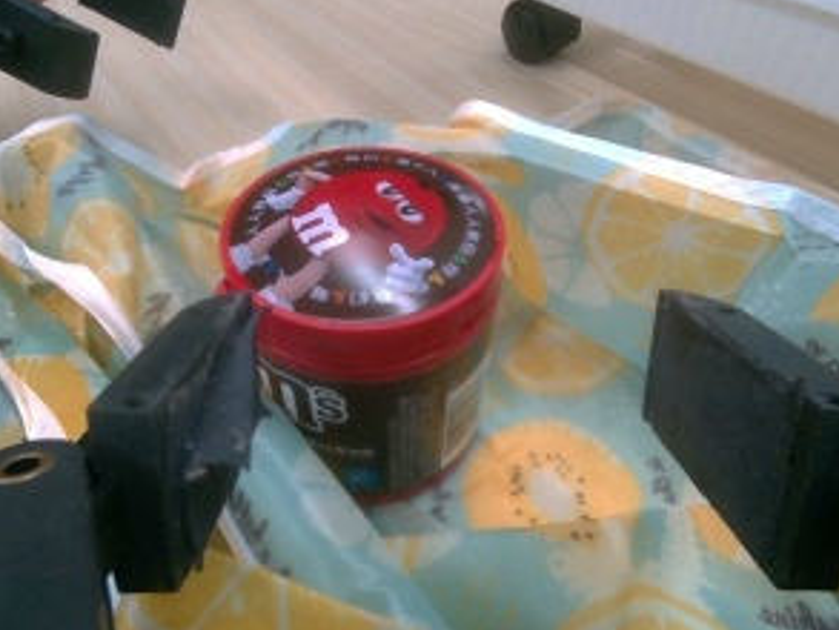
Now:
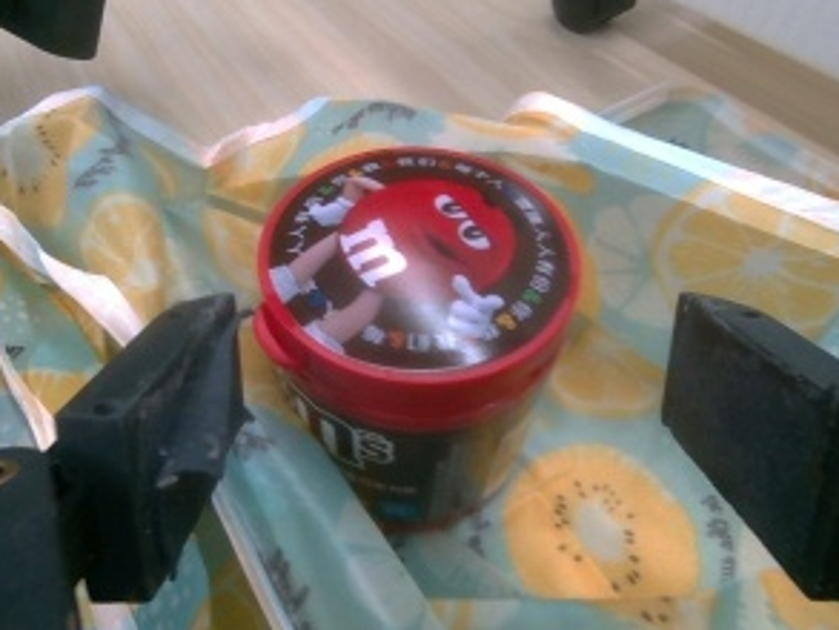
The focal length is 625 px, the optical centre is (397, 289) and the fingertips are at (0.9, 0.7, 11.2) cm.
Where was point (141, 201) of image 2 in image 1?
[116, 206]
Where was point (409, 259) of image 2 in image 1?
[351, 233]
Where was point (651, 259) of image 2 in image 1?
[584, 241]
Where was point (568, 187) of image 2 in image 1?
[505, 182]
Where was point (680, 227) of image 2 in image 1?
[604, 209]
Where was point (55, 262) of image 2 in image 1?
[39, 256]
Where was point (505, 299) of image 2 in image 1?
[436, 261]
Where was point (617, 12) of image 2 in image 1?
[563, 44]
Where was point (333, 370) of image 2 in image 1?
[284, 327]
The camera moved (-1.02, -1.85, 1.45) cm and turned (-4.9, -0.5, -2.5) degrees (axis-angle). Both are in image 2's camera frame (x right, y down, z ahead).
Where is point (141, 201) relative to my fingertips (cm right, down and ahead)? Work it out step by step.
Same point in image 1: (116, 206)
Lens distortion: small
Without the rotation = (116, 206) rotated by (4.9, 0.5, 2.5) degrees = (123, 139)
Parallax in y = 139 - 201 = -62 px
Pixels from centre = 139 - 289 = -150 px
Depth = (focal length × move down - pixels from centre × move ahead) / parallax = (625 × (-1.85) - (-150) × 1.45) / (-62) = (-1156.25 - (-217.5)) / (-62) = -938.75 / (-62) = 15.1 cm
Right of the camera = (x - centre x) × depth / focal length = (141 - 397) × 15.1 / 625 = -6.2 cm
Down from the camera = (y - centre y) × depth / focal length = (201 - 289) × 15.1 / 625 = -2.1 cm
Offset = (right, down, depth) - fingertips = (-6.2, -2.1, 15.1) - (0.9, 0.7, 11.2) = (-7.1, -2.8, 3.9) cm
Would the fingertips close on that exact spot? no
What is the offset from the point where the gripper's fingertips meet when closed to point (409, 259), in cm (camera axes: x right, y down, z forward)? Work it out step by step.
Same point in image 1: (351, 233)
Lens distortion: small
Without the rotation = (351, 233) rotated by (4.9, 0.5, 2.5) degrees = (360, 177)
Parallax in y = 177 - 259 = -82 px
Pixels from centre = 177 - 289 = -112 px
Depth = (focal length × move down - pixels from centre × move ahead) / parallax = (625 × (-1.85) - (-112) × 1.45) / (-82) = (-1156.25 - (-162.4)) / (-82) = -993.85 / (-82) = 12.1 cm
Right of the camera = (x - centre x) × depth / focal length = (409 - 397) × 12.1 / 625 = 0.2 cm
Down from the camera = (y - centre y) × depth / focal length = (259 - 289) × 12.1 / 625 = -0.6 cm
Offset = (right, down, depth) - fingertips = (0.2, -0.6, 12.1) - (0.9, 0.7, 11.2) = (-0.7, -1.3, 0.9) cm
Would the fingertips close on that exact spot? maybe
